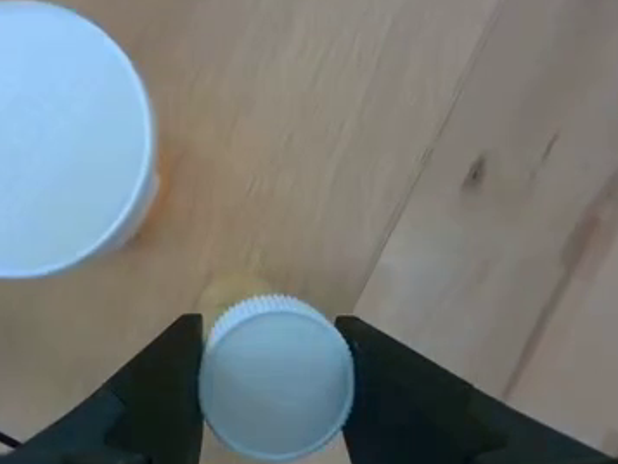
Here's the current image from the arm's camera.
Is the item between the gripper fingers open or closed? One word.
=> Closed
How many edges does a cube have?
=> A cube has twelve edges.
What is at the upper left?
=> It is a container with a round white lid, seen from above.
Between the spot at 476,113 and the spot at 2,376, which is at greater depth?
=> the spot at 476,113
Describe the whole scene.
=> The camera looks down on a light wooden surface with visible grain and a dark knot. Two containers with round white caps are in view, one at the upper left and a smaller one between the dark gripper fingers at the bottom.
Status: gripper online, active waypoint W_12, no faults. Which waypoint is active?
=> Waypoint W_12
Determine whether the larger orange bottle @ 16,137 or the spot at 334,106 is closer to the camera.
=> The larger orange bottle @ 16,137 is in front.
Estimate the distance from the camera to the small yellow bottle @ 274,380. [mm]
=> I'd say 87 millimeters.
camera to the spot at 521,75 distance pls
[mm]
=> I'd say 319 millimeters.
